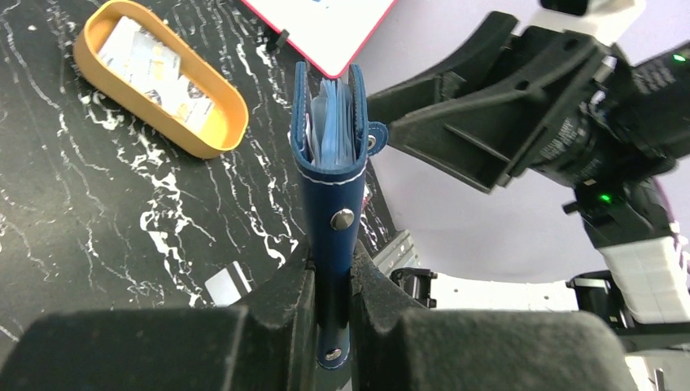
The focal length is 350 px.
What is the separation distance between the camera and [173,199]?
40.1cm

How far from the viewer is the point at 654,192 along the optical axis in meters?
0.287

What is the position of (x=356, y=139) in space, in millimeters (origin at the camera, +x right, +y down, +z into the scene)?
(5, -16, 95)

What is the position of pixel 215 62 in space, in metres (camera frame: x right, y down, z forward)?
(-0.178, -0.197, 0.505)

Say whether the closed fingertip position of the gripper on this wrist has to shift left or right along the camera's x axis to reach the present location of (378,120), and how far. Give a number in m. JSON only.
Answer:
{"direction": "right", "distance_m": 0.029}

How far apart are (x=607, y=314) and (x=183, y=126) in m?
0.566

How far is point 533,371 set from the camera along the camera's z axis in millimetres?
30

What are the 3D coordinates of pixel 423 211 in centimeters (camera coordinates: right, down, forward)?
(19.9, 2.9, 82.5)

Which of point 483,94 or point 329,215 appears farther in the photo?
point 483,94

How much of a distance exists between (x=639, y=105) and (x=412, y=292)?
0.373m

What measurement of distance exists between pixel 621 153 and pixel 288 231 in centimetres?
40.9

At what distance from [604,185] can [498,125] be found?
0.146 meters

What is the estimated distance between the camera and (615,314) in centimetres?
44.1

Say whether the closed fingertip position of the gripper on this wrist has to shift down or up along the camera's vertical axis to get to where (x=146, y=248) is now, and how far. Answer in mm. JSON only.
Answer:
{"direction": "down", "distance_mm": 34}

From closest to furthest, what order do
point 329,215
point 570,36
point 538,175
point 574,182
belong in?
point 329,215 < point 570,36 < point 574,182 < point 538,175

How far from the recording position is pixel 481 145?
8.23 inches

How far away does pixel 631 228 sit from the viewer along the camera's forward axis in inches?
11.34

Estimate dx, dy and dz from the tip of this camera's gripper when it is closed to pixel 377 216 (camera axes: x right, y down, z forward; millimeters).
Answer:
(87, 20, 626)

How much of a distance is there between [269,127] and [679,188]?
68.8 cm

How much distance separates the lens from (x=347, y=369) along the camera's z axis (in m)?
0.568

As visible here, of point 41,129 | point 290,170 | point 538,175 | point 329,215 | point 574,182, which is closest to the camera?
point 329,215

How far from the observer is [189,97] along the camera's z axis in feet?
1.458

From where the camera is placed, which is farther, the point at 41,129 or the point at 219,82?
the point at 219,82

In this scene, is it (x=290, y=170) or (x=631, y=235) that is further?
(x=290, y=170)

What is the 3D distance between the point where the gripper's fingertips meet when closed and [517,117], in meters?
0.144

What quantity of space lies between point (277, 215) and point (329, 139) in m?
0.448

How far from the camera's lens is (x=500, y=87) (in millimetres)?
201
